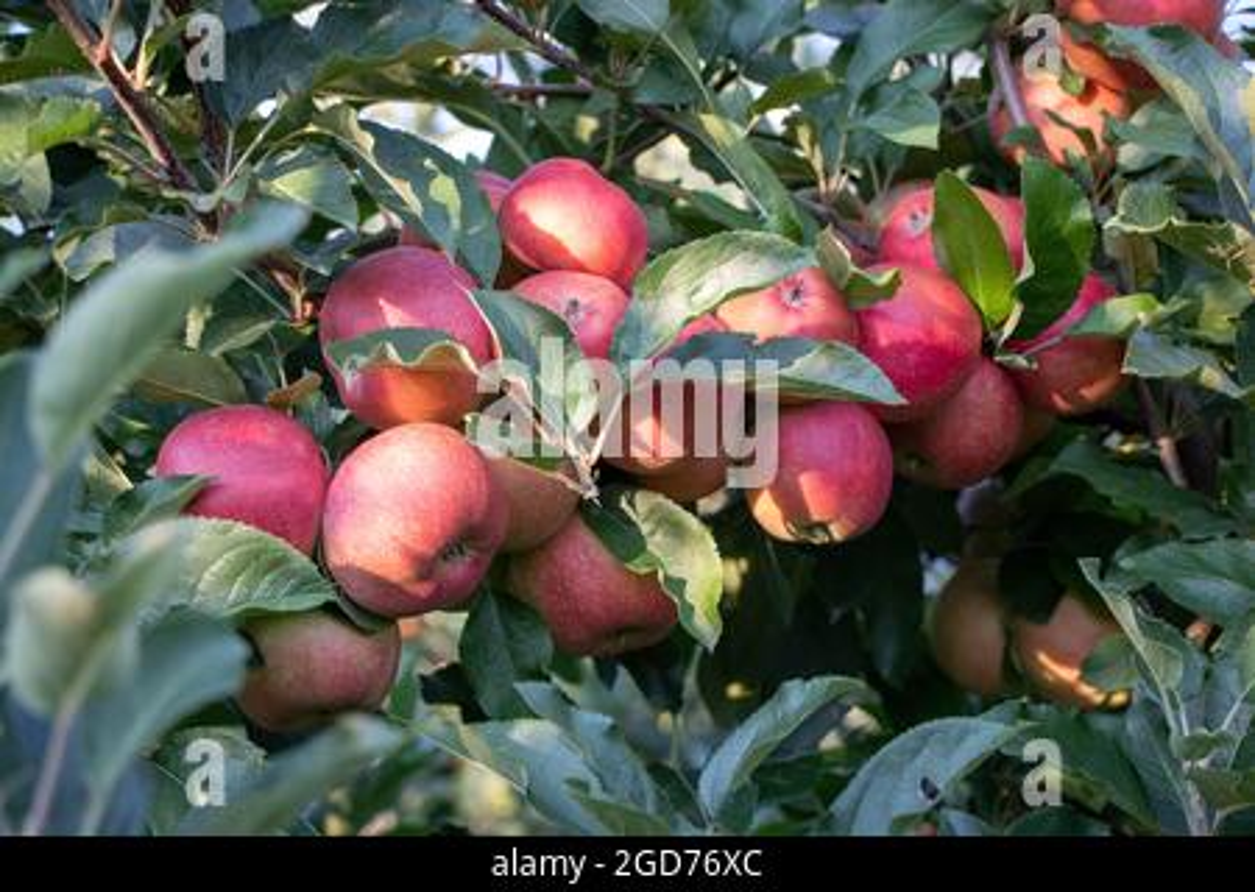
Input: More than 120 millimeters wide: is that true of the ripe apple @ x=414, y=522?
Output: no
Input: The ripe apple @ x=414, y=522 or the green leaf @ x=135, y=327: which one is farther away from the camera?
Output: the ripe apple
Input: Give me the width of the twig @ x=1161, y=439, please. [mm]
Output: roughly 8 millimeters
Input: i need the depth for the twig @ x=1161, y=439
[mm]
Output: roughly 1407 millimeters
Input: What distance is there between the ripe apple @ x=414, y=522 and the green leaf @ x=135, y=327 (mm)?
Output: roughly 376 millimeters
